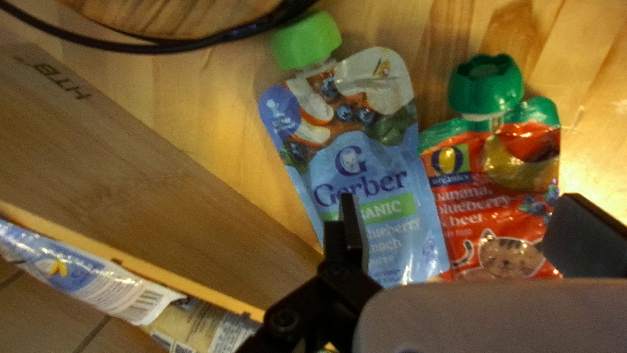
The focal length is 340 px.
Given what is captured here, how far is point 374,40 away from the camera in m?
0.175

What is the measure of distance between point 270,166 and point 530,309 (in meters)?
0.161

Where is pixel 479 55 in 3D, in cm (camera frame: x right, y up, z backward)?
(8.1, 6.2, -16.5)

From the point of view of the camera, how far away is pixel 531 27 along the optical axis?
0.163m

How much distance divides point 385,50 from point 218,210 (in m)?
0.125

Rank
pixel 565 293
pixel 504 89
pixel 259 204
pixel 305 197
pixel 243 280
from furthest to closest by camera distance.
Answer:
pixel 259 204
pixel 305 197
pixel 243 280
pixel 504 89
pixel 565 293

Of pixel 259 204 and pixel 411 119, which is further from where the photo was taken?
pixel 259 204

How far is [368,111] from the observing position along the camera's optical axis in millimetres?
174

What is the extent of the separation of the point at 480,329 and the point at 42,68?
0.791 feet

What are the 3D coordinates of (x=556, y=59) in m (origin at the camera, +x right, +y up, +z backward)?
(0.120, 0.060, -0.167)

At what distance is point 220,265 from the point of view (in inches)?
6.69

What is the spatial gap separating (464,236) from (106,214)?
0.579 ft

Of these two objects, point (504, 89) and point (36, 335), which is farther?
point (36, 335)

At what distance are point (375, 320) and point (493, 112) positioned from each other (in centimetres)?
12.4

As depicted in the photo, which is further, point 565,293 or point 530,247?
point 530,247

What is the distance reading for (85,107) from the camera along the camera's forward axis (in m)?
0.192

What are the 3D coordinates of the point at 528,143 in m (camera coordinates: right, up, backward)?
(0.108, 0.020, -0.172)

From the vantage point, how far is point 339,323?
10.5cm

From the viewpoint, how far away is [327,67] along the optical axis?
16.8 cm

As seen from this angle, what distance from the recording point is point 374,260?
0.194 m

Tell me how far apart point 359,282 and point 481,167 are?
0.371ft

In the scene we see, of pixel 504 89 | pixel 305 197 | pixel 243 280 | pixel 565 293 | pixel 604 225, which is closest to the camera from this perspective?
pixel 565 293

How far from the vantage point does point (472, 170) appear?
17.9 cm
